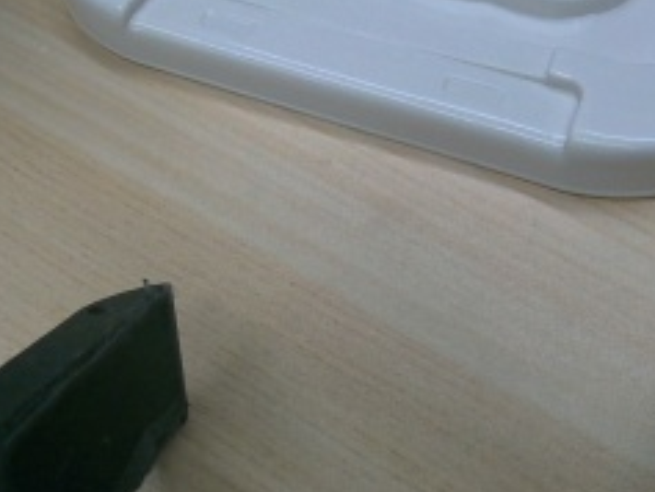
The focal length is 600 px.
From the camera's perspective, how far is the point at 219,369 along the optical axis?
0.103m

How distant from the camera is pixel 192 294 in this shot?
0.111 metres

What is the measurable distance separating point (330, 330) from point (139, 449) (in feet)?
0.125

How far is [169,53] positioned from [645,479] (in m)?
0.120

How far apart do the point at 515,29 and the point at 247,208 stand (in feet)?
0.222

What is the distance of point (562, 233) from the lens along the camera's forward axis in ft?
0.348

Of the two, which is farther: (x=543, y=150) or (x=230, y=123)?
(x=230, y=123)

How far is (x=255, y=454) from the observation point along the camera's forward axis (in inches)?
3.75

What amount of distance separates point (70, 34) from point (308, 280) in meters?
0.086

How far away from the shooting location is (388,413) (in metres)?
0.095

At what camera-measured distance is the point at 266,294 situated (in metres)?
0.109

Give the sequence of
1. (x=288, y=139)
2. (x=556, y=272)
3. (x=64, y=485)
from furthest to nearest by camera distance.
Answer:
(x=288, y=139), (x=556, y=272), (x=64, y=485)

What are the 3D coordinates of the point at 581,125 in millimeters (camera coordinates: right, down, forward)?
(45, -22, 102)

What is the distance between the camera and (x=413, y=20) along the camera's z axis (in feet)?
0.422

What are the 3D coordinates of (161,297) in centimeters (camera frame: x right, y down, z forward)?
(-2.1, 0.7, 8.0)

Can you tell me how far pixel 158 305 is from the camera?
7.9 cm

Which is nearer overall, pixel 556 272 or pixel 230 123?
pixel 556 272

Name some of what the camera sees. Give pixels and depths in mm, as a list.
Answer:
- lid (457, 45): 121 mm
